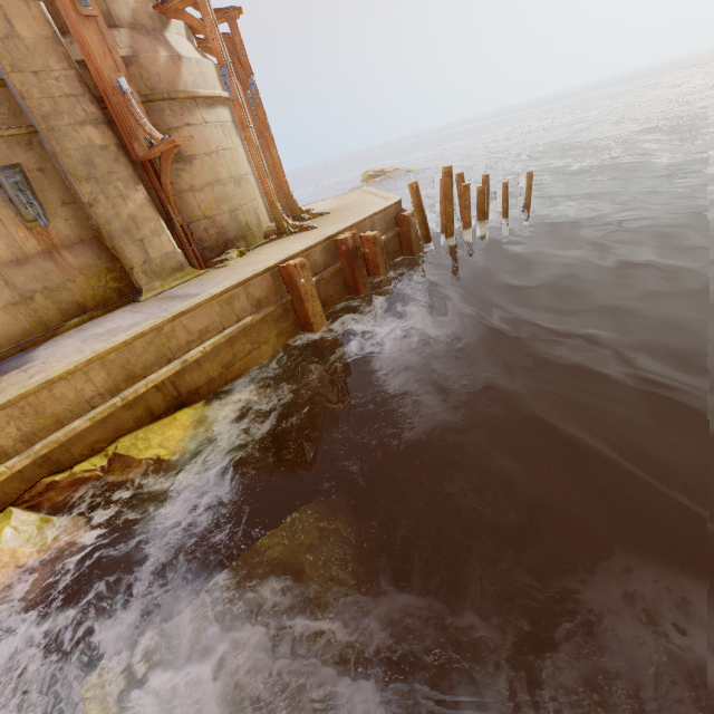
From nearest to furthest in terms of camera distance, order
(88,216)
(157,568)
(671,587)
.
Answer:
(671,587)
(157,568)
(88,216)

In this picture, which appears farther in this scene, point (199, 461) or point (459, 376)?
point (459, 376)

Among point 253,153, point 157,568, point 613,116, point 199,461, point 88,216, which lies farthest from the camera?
point 613,116

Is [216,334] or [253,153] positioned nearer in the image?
[216,334]

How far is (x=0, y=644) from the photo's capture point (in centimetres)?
382

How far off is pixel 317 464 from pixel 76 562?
3.14 metres

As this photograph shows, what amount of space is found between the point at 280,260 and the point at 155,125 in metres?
3.83

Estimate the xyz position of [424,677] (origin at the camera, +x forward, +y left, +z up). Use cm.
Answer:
(292, -55, -262)

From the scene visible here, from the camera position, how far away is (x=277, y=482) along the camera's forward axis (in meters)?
5.35

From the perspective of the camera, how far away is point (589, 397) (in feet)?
17.2

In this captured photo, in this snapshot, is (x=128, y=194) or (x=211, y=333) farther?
(x=128, y=194)

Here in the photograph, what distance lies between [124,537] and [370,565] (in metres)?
3.53

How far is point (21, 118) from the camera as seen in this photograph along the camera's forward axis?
19.6ft

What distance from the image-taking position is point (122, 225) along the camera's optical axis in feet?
22.3

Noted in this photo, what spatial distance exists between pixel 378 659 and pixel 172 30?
11527 mm

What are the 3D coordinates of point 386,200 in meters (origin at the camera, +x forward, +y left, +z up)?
(10.34, -0.86, 4.54)

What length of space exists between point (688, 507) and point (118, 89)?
400 inches

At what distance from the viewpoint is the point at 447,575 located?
3615mm

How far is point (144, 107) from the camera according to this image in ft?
23.1

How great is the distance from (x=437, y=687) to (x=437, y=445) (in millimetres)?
2726

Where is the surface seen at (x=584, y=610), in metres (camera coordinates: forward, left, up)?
(3.14, -2.00, -2.23)

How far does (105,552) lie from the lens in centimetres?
463

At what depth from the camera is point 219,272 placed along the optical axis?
7469 mm
